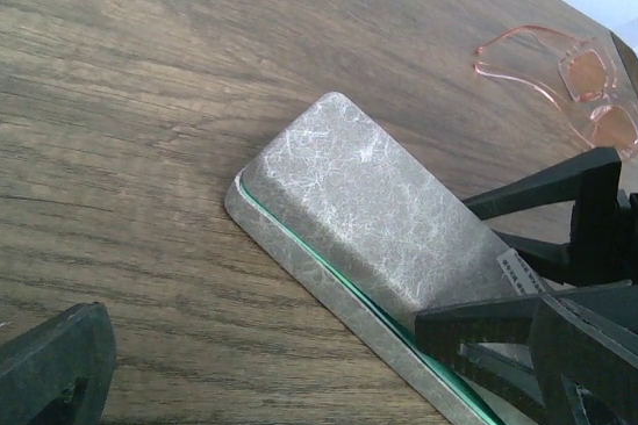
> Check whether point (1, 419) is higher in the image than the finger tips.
No.
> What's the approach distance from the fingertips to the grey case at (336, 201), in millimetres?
Approx. 73 millimetres.
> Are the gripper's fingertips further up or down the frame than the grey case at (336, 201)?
Down.
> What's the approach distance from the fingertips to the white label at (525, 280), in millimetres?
Approx. 85 millimetres.
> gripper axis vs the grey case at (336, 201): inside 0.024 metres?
Yes.
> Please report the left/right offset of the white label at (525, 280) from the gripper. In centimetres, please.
8.9 centimetres right.
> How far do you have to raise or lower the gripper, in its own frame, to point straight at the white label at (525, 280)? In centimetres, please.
5.8 centimetres down.
